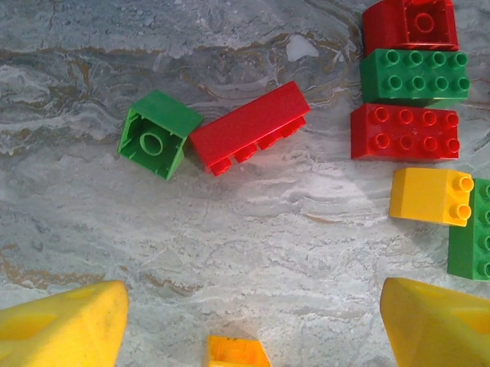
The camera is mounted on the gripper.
Which direction word would guide someone correctly about where the long red brick at 249,128 is relative to the small green brick at 157,134, left or right? Format: JSON

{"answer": "right"}

Quick one: tapping the lone orange brick at 237,353 to move it nearer the small green brick at 157,134. left or right side, as seen in the image? Format: JSON

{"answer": "right"}

Were the photo printed and hung upside down on a wall, which of the long red brick at 249,128 or the lone orange brick at 237,353 would be seen nearer the floor? Format: JSON

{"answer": "the long red brick"}

